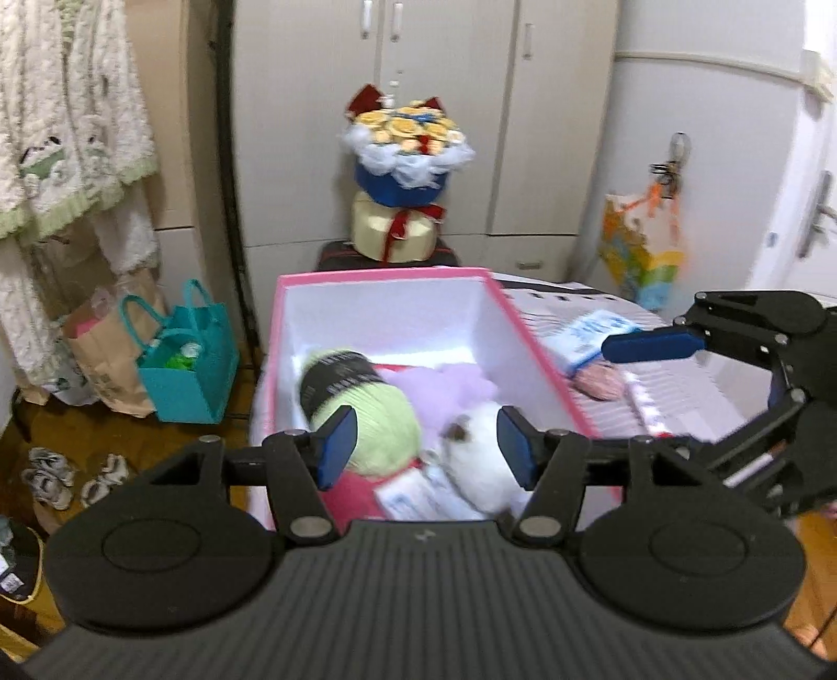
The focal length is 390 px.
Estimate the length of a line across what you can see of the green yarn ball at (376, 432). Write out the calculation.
True size ≈ 7.6 cm
Endpoints: (340, 392), (406, 465)
Size in pixels = sqrt((406 - 340)^2 + (465 - 392)^2) = 98 px
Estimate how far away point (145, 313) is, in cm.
87.9
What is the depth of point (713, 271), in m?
0.705
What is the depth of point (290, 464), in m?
0.084
